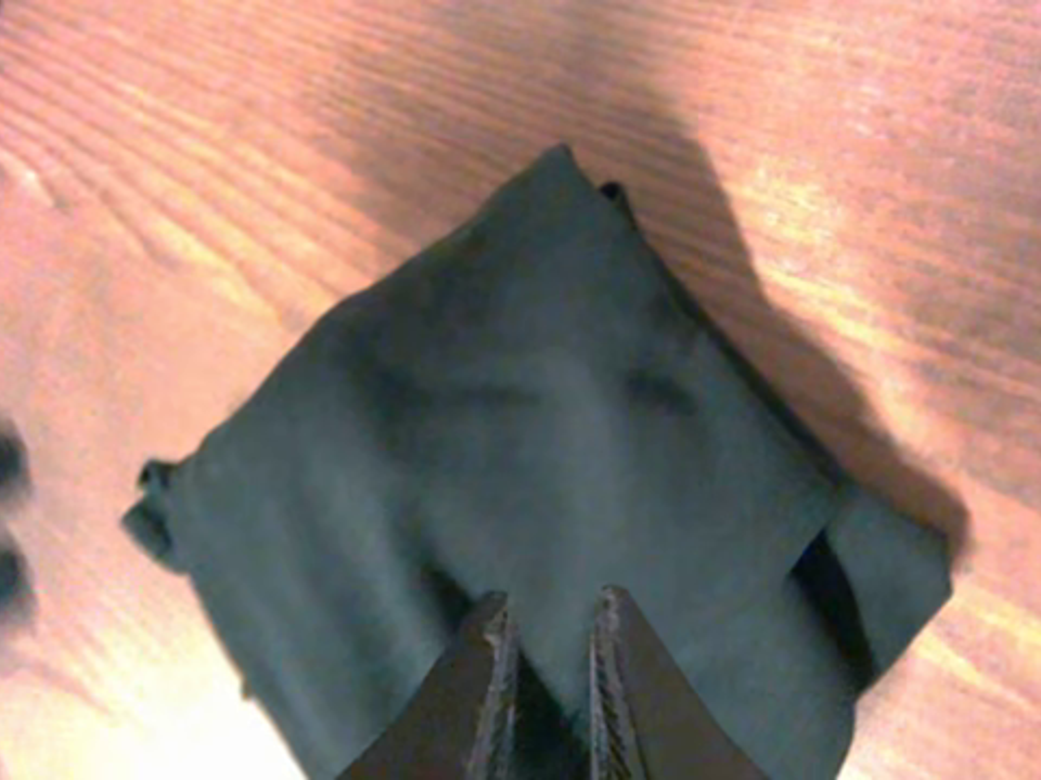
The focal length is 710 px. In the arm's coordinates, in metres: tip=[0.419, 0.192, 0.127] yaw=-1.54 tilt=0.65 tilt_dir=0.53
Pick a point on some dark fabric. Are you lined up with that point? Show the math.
Dark fabric: pixel (512, 434)
Going straight down, the gripper lands at: (680, 567)
Offset right in the picture ≈ -0.045 m
Offset up in the picture ≈ 0.035 m
Picture right, in the arm's axes = (cos(yaw), sin(yaw)) = (cos(-1.54), sin(-1.54)) = (0.031, -1.000)
Picture up, in the arm's axes = (-sin(yaw), cos(yaw)) = (1.000, 0.031)
Move = offset right × picture right + offset up × picture up = -0.045 × (0.031, -1.000) + 0.035 × (1.000, 0.031) = (0.034, 0.046) m
Target = tip + move = (0.419, 0.192) + (0.034, 0.046) = (0.453, 0.238) m
Distance to move = √(0.034² + 0.046²) = 0.057 m
Lined up (within 0.02 m)? 0.057 ≥ 0.02, so no
